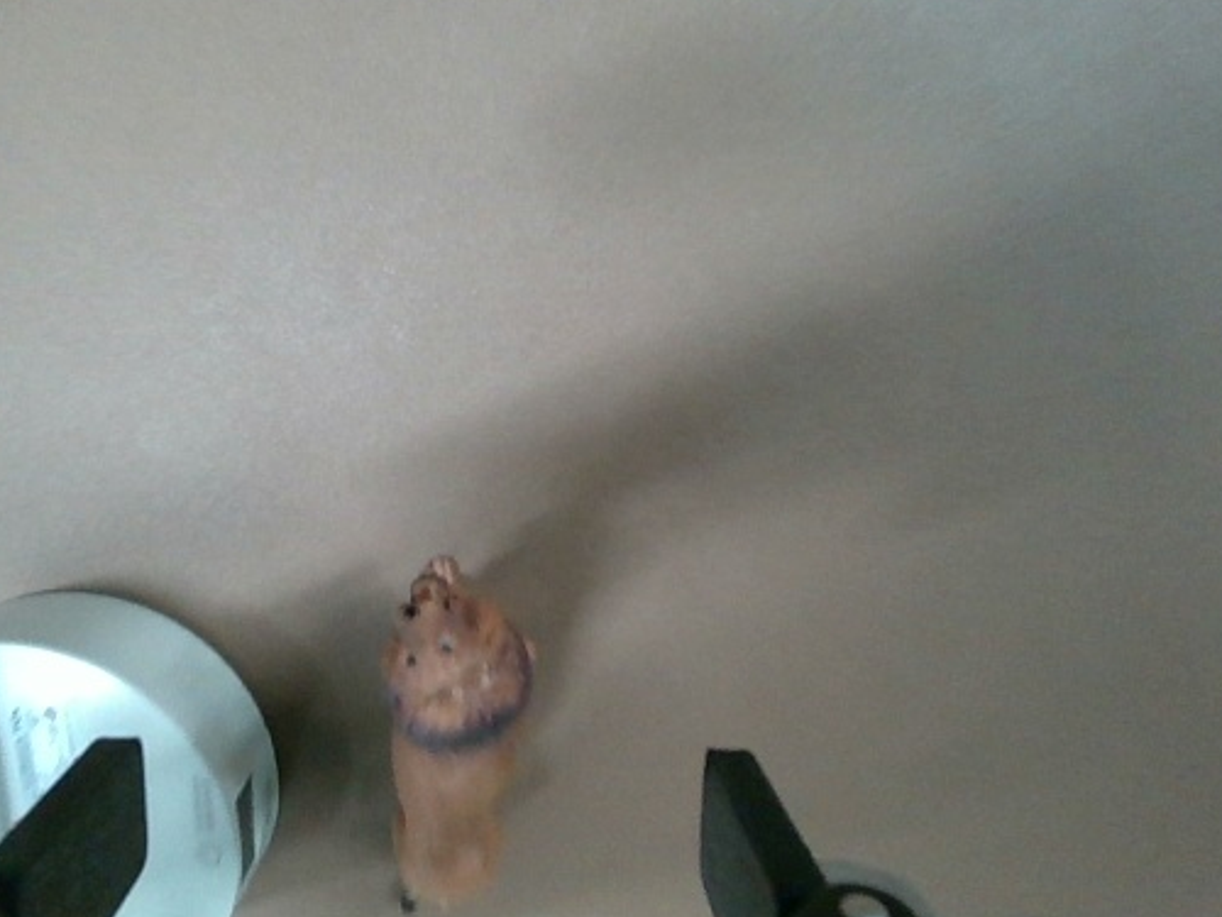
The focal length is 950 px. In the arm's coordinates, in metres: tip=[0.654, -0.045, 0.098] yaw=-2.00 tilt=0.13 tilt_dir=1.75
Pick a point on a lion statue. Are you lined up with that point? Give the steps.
Lion statue: at (455, 737)
Going straight down, the gripper lands at: (451, 716)
Gap right in the picture ≈ 0.000 m
Gap up in the picture ≈ -0.005 m
Picture right, in the arm's axes = (cos(yaw), sin(yaw)) = (cos(-2.00), sin(-2.00)) = (-0.416, -0.909)
Picture up, in the arm's axes = (-sin(yaw), cos(yaw)) = (0.909, -0.416)
Move = gap right * picture right + gap up * picture up = 0.000 * (-0.416, -0.909) + (-0.005) * (0.909, -0.416) = (-0.005, 0.002) m
Target = tip + move = (0.654, -0.045) + (-0.005, 0.002) = (0.649, -0.043) m
Length of the move = sqrt((-0.005)^2 + 0.002^2) = 0.005 m
Lined up (within 0.02 m)? 0.005 < 0.02, so yes
